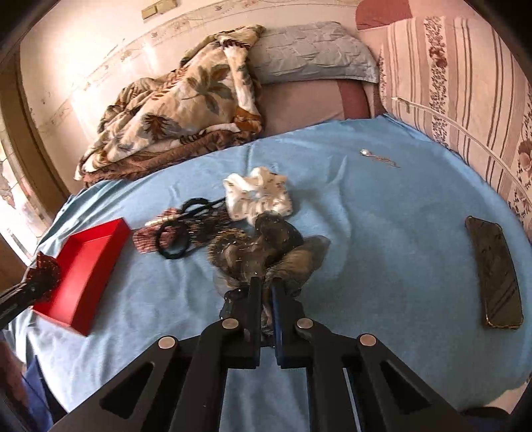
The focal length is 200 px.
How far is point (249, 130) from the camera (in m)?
0.53
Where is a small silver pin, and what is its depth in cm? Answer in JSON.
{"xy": [379, 158], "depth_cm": 32.9}
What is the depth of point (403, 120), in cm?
40.3
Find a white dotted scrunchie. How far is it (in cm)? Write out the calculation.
Position in the image: (257, 196)
Edge pixels: (225, 203), (286, 188)
Size in pixels = √((286 - 225)² + (203 - 188)²) = 63 px
Real size ≈ 8.6 cm
Depth = focal length · real size / size in pixels = 200 · 8.6 / 63 = 27.3 cm
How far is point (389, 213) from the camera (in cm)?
23.0
